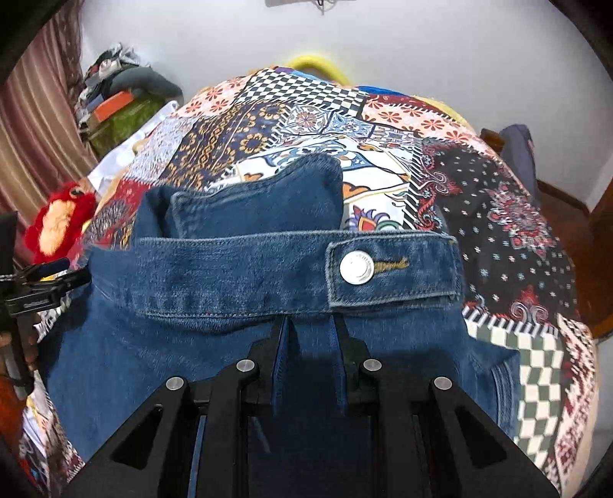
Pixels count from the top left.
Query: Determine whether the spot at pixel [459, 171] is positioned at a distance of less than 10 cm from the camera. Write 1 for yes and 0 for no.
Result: 0
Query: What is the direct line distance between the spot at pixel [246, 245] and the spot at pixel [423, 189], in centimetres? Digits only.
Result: 16.6
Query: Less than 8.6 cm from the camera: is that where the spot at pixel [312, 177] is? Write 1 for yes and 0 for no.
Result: 0
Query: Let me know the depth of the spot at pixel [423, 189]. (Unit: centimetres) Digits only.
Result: 19.2
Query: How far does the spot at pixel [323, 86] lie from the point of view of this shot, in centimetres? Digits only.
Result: 35.6
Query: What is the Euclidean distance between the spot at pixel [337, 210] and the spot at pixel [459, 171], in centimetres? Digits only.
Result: 19.4
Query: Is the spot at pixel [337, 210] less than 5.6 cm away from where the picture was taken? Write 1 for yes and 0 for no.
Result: 0
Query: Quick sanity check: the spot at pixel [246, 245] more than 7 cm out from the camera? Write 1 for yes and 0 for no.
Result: 1
